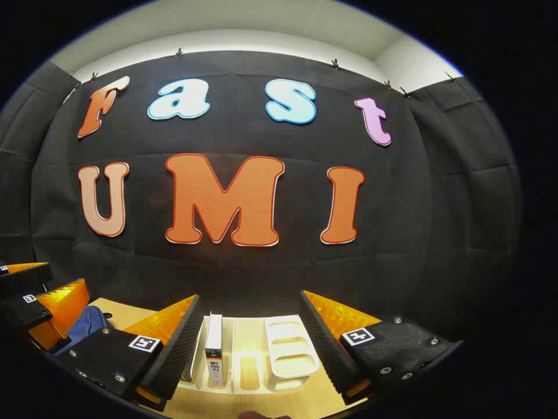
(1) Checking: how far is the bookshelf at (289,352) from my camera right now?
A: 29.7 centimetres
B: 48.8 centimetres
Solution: A
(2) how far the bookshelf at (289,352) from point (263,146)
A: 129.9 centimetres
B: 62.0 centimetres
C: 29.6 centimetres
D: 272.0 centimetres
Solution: B
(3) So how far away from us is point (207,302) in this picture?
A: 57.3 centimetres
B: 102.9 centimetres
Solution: A
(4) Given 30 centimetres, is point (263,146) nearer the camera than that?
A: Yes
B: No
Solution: B
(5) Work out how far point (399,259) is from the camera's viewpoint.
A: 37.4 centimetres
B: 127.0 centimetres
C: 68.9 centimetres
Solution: C
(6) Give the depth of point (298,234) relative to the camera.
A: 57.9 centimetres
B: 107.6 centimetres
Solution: A
